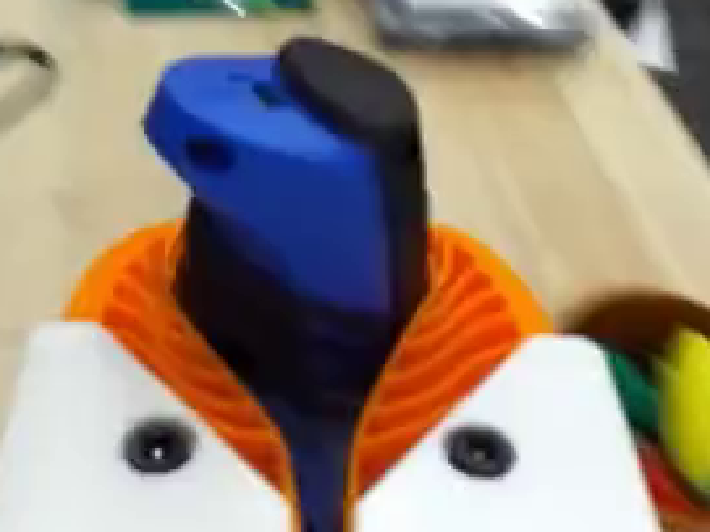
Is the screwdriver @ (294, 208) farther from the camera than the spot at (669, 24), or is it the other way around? The spot at (669, 24).
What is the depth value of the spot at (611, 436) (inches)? 5.4 inches.
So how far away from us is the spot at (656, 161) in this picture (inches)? 30.2 inches.
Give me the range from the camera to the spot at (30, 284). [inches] 22.8 inches.
